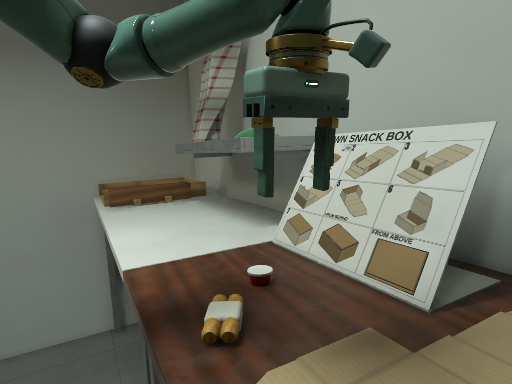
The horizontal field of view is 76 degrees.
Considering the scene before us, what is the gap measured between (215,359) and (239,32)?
371 mm

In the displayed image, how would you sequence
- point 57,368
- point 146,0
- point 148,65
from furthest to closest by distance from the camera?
point 146,0 → point 57,368 → point 148,65

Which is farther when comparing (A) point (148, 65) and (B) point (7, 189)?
(B) point (7, 189)

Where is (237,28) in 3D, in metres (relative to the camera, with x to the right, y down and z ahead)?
(-0.020, -0.178, 0.356)

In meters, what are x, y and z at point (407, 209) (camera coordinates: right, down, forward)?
(0.255, 0.029, 0.550)

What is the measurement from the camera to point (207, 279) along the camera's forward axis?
2.001 feet

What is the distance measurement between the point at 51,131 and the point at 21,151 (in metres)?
0.17

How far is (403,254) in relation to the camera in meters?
0.52

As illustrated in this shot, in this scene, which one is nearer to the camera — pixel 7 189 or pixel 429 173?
pixel 429 173

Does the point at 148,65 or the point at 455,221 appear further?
the point at 455,221

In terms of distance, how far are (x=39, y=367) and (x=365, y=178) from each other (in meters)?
1.85

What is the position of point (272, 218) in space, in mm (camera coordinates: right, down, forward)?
(56, 90, 1108)

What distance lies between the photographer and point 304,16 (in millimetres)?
311

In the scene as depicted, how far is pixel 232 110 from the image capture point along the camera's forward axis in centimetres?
152.0

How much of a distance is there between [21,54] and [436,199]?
1.94 meters

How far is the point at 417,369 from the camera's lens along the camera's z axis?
342mm

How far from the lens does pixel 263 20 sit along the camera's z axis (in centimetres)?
34.2

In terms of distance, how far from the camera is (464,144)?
0.52m

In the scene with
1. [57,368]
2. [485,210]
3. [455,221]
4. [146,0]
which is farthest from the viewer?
[146,0]

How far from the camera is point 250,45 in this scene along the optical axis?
1313 millimetres

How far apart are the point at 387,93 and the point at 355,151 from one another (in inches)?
7.03

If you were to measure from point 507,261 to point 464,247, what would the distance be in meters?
0.07

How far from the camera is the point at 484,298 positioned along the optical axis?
495 millimetres
